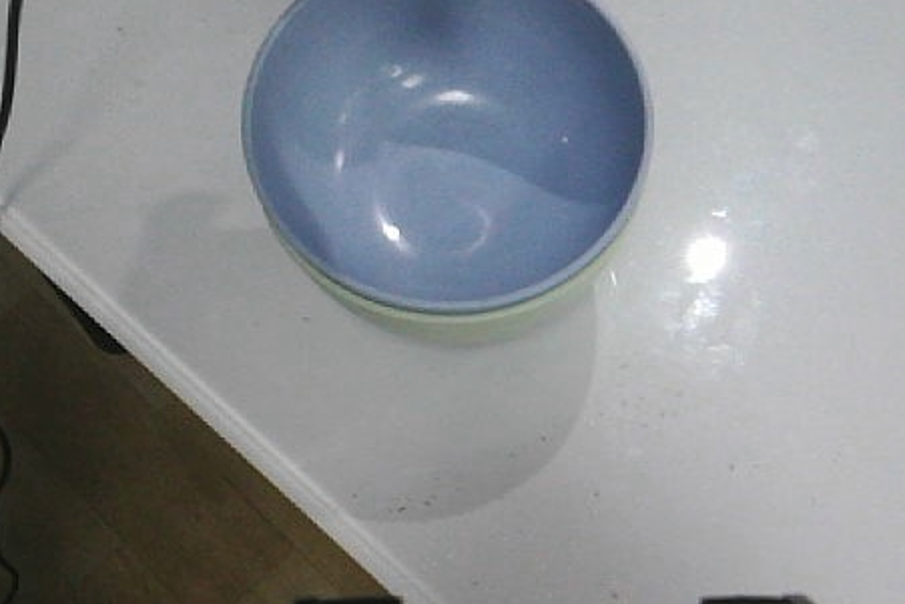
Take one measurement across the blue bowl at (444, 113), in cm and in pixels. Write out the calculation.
Actual span ≈ 13.8 cm
Edge pixels: (243, 131), (647, 131)
Span in pixels = 647 - 243 = 404 px
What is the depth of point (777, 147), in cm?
43.1
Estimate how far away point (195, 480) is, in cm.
118.4
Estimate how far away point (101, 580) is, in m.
1.135
